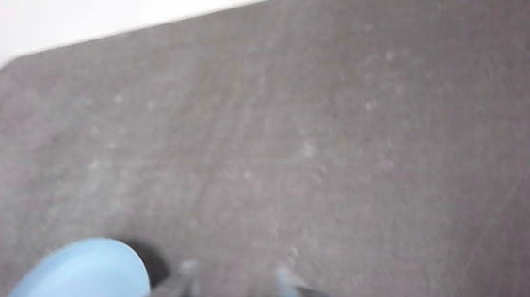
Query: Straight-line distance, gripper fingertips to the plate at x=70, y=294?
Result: 15.9 inches
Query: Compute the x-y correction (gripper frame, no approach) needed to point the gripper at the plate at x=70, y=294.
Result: left by 7.4 inches, then down by 8.2 inches
